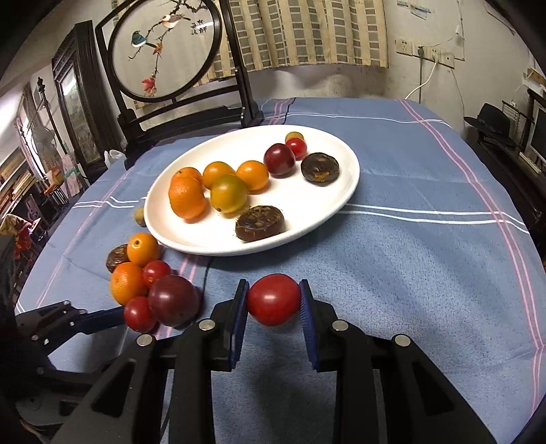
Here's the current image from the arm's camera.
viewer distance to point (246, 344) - 131 mm
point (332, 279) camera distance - 155 mm
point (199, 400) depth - 39 mm
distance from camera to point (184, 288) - 140 mm
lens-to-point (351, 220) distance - 192 mm
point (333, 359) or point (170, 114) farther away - point (170, 114)
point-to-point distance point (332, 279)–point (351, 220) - 67 mm
